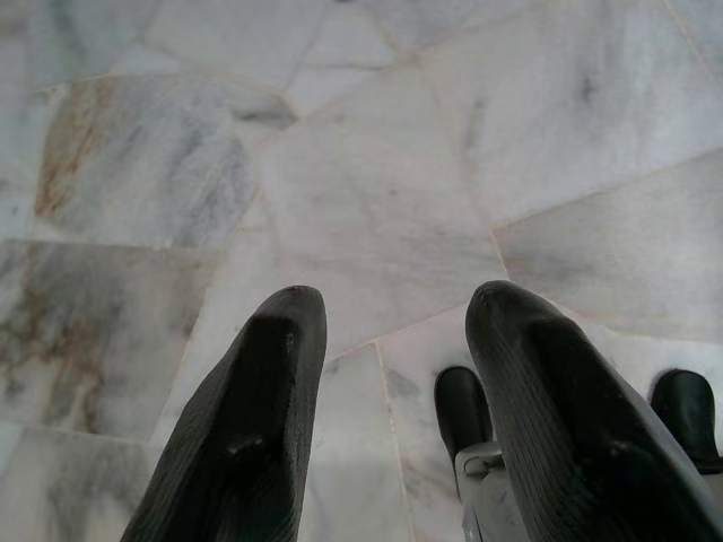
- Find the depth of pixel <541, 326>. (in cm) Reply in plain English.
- The camera is 7.3 centimetres from pixel <541, 326>.
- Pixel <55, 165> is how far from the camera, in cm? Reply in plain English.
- Looks like 82.9 centimetres.
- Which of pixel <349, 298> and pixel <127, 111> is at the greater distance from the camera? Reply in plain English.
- Farther: pixel <127, 111>
